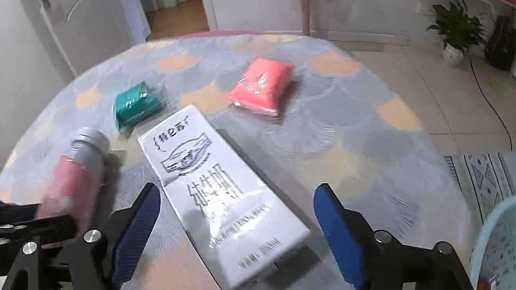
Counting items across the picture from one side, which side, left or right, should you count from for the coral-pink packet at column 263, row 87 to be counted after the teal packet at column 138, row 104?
Left.

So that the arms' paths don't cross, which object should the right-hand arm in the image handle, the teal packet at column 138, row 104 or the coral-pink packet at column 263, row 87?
The coral-pink packet.

